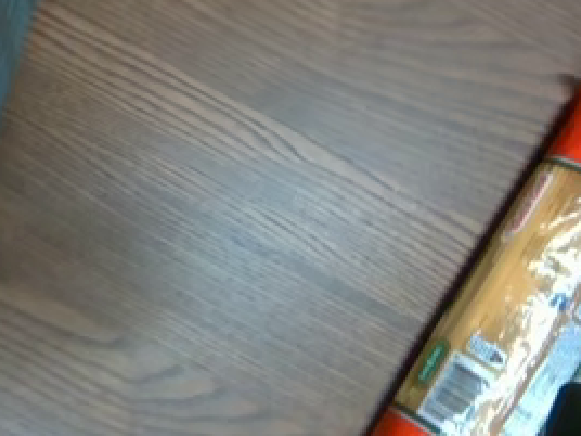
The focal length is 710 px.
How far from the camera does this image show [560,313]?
44.6cm

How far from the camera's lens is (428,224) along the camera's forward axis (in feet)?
1.547

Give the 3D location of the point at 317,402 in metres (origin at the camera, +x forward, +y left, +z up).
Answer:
(0.455, -0.014, -0.114)

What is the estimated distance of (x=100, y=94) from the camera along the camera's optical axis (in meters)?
0.422

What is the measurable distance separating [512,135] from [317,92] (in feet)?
0.429

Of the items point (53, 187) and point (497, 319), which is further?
point (497, 319)

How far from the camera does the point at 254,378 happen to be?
1.462ft

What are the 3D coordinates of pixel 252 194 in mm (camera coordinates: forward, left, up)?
(445, 25, 15)

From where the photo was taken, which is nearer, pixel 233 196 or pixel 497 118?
pixel 233 196

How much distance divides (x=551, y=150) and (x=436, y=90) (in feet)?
0.261

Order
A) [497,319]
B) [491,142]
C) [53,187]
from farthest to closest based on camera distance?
[491,142] → [497,319] → [53,187]

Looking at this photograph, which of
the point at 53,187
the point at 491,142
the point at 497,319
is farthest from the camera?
the point at 491,142

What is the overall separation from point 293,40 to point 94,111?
13.5 centimetres

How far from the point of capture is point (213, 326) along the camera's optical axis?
439 mm

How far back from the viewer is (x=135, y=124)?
16.82 inches

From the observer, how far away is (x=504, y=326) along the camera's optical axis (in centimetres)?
44.4

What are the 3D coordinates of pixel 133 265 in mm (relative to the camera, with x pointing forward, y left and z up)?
(427, 97, -29)

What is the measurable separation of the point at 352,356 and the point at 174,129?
180mm

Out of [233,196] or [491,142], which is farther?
[491,142]

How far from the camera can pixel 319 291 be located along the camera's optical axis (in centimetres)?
45.5

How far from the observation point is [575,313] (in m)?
0.449

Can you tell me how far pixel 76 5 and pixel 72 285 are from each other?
6.86 inches
